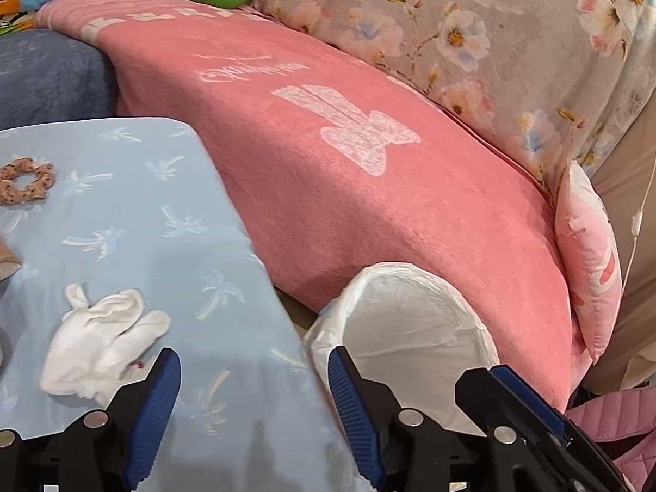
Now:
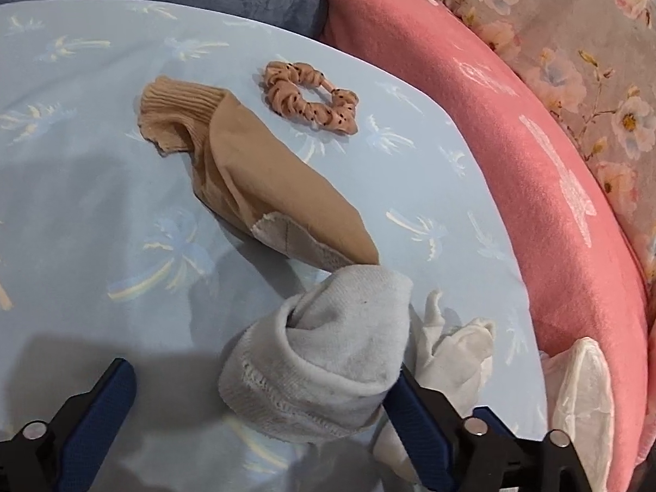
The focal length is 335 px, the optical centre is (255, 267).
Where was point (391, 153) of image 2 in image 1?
[83, 193]
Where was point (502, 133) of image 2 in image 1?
[243, 116]
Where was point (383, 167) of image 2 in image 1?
[71, 208]
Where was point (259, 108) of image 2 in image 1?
out of view
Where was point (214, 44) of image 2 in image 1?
out of view
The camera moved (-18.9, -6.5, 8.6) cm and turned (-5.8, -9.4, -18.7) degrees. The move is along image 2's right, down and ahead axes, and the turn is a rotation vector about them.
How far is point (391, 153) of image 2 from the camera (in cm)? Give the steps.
Same point in image 1: (83, 193)
Lens distortion: too large to triangulate
Depth by eye ~ 22.8 cm
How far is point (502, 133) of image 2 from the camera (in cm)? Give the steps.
Same point in image 1: (243, 116)
Lens distortion: too large to triangulate
Depth by eye ~ 31.6 cm
